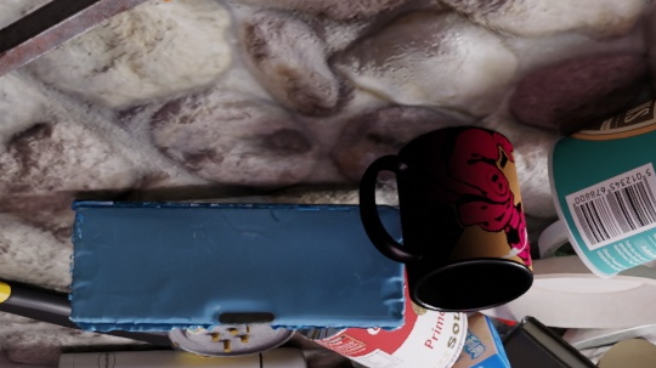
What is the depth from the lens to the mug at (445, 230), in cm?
73.5
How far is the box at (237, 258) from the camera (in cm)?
76.8
